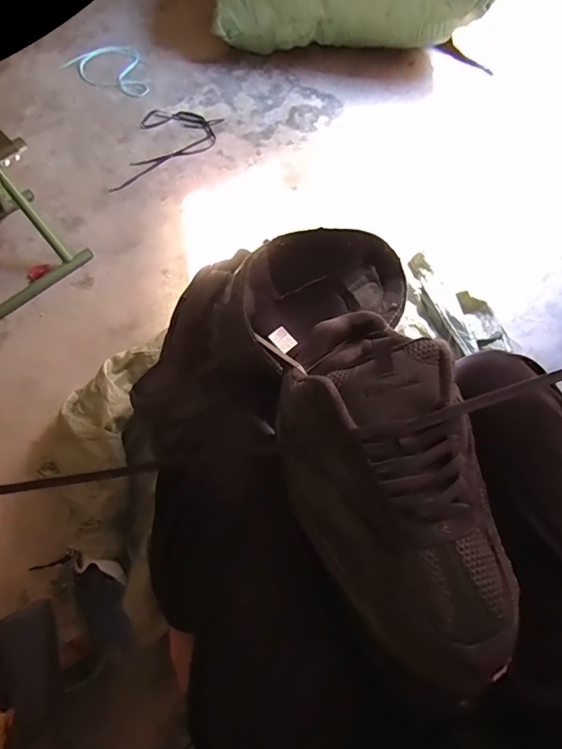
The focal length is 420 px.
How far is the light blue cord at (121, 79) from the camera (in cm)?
121.9
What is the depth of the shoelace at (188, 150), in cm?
109.8
